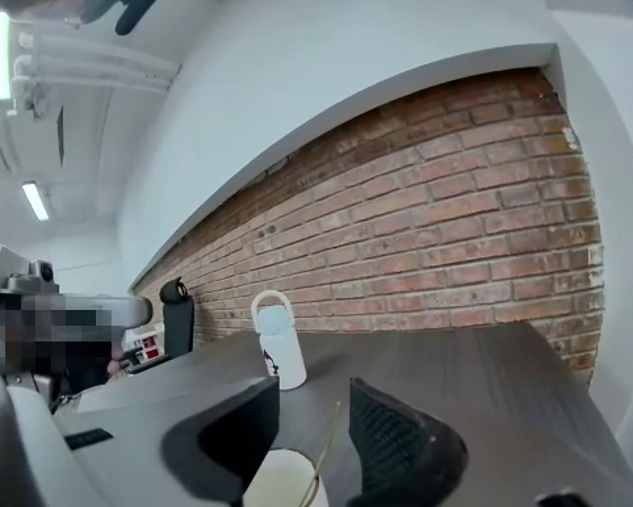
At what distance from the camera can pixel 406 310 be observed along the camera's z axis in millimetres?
538

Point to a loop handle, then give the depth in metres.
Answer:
[272, 293], 0.414 metres

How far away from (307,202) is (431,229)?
417 millimetres

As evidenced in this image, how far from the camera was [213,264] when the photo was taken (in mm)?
1103

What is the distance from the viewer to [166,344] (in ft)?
3.753

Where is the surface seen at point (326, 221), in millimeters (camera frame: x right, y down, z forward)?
(33, -110, 674)

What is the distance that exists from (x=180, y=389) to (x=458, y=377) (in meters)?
0.673

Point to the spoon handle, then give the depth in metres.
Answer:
[327,445], 0.202 metres

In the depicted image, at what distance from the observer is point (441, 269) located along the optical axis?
0.485 metres

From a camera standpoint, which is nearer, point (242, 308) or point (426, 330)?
point (426, 330)

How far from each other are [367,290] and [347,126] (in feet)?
1.770

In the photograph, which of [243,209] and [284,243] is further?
[243,209]

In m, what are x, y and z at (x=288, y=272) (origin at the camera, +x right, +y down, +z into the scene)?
(-0.113, 0.075, 0.781)

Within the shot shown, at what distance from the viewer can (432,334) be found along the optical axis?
46.6 centimetres

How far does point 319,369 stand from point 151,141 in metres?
2.230

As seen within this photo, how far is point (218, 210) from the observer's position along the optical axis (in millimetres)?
1029

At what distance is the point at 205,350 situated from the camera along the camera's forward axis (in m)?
0.722

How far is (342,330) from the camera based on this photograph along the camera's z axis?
0.657 m

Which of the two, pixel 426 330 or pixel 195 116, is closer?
pixel 426 330

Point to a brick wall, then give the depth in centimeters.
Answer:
(449,220), 47.1 centimeters

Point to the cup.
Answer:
[285, 506]
